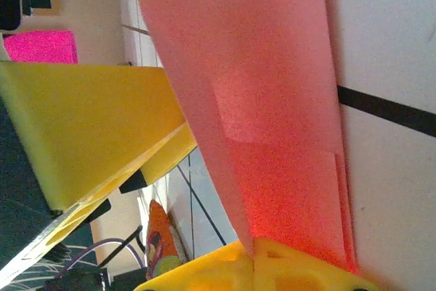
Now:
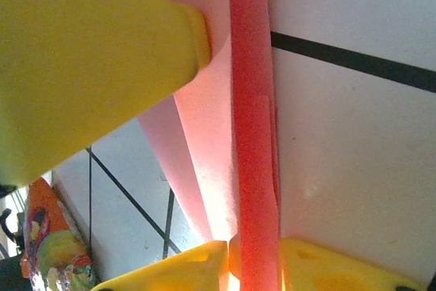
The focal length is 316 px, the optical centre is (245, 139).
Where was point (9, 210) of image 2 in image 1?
[141, 227]
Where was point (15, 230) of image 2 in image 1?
[145, 244]
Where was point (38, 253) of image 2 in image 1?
[154, 274]
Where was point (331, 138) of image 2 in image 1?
[404, 216]
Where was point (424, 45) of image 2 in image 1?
out of view
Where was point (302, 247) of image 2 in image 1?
on the gripper
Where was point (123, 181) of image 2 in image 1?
[214, 218]
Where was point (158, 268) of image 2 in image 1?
on the gripper
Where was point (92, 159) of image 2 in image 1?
[191, 193]
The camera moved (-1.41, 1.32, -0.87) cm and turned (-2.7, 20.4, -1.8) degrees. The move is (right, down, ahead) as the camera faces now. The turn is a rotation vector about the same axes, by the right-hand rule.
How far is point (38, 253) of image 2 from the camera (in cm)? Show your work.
In image 1: (154, 274)
Lens distortion: small
Without the rotation = (154, 274) rotated by (2.7, -20.4, 1.8) degrees = (10, 275)
Parallax in x = 10 - 38 = -28 px
Pixels from centre = 10 - 245 = -235 px
Depth = (focal length * move right - pixels from centre * move ahead) / parallax = (316 * (-1.41) - (-235) * (-0.87)) / (-28) = (-445.56 - 204.45) / (-28) = -650.01 / (-28) = 23.2 cm
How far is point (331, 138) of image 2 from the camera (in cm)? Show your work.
In image 1: (404, 216)
Lens distortion: small
Without the rotation = (404, 216) rotated by (2.7, -20.4, 1.8) degrees = (277, 196)
Parallax in y = 196 - 138 = 58 px
Pixels from centre = 196 - 139 = 57 px
Depth = (focal length * move down - pixels from centre * move ahead) / parallax = (316 * 1.32 - 57 * (-0.87)) / 58 = (417.12 - (-49.59)) / 58 = 466.71 / 58 = 8.0 cm
